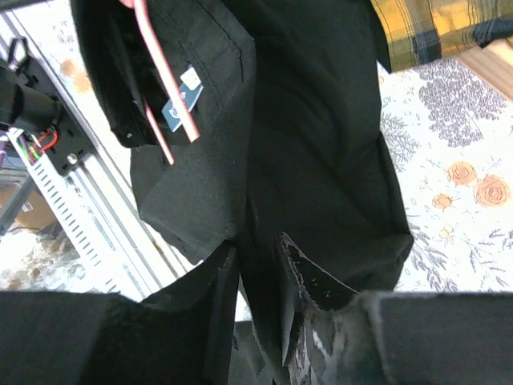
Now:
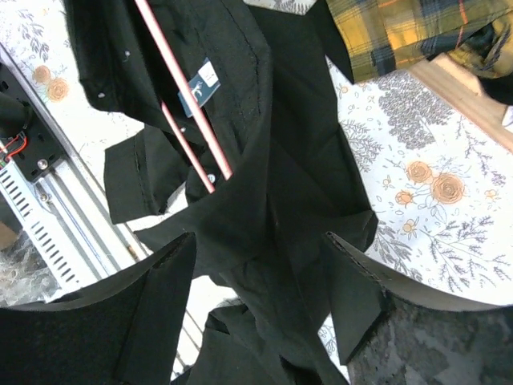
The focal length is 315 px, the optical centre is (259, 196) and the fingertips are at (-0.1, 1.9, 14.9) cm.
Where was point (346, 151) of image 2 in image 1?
[386, 161]
